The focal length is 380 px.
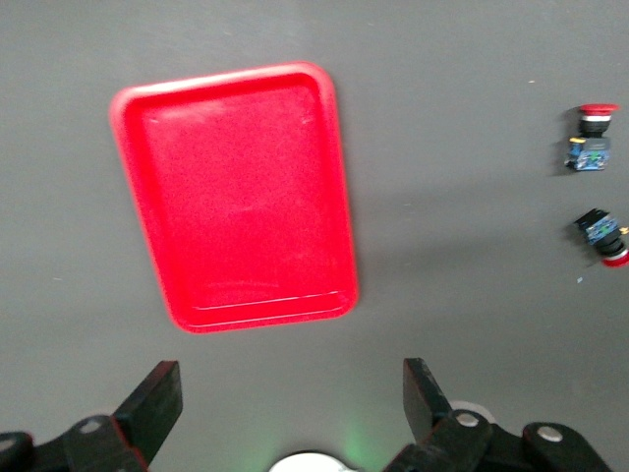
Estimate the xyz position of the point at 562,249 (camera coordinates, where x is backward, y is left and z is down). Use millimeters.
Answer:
(-527, -342, 13)

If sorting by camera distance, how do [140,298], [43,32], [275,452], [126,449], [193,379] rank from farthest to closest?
[275,452], [193,379], [140,298], [43,32], [126,449]

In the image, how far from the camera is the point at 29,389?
61.1 cm

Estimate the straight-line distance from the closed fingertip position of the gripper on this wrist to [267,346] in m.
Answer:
0.434

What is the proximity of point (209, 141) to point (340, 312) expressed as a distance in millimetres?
292

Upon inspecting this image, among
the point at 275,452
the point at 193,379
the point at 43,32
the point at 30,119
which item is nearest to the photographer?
the point at 43,32

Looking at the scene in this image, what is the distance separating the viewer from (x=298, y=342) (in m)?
0.579

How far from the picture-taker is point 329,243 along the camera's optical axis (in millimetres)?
527

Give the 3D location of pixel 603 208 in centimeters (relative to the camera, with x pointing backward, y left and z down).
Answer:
(-50.9, -38.6, -4.2)

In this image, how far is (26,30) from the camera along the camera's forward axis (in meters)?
0.446

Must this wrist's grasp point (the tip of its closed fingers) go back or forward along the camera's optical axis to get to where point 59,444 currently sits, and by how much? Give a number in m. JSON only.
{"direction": "back", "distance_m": 0.061}

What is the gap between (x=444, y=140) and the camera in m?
0.483

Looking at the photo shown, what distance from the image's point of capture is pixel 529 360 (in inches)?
23.07

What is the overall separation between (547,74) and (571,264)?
0.260 meters

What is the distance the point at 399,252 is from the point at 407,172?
0.363 feet

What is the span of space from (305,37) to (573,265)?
47.5 centimetres

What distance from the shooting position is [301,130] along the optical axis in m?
0.478

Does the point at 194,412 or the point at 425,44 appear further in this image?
the point at 194,412

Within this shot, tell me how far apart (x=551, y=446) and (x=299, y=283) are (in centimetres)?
46.4

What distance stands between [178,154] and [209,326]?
0.246 meters

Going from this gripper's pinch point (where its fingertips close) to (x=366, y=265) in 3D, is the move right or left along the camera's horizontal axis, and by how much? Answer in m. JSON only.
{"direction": "right", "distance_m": 0.079}

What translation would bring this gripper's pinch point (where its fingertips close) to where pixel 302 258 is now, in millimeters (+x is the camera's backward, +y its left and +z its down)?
(-370, 11, -37)

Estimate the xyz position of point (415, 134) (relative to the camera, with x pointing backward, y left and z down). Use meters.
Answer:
(-0.481, -0.123, -0.134)

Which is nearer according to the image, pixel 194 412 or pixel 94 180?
pixel 94 180

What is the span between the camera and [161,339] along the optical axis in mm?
579

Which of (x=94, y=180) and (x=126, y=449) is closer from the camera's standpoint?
(x=126, y=449)

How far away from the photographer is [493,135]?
18.89 inches
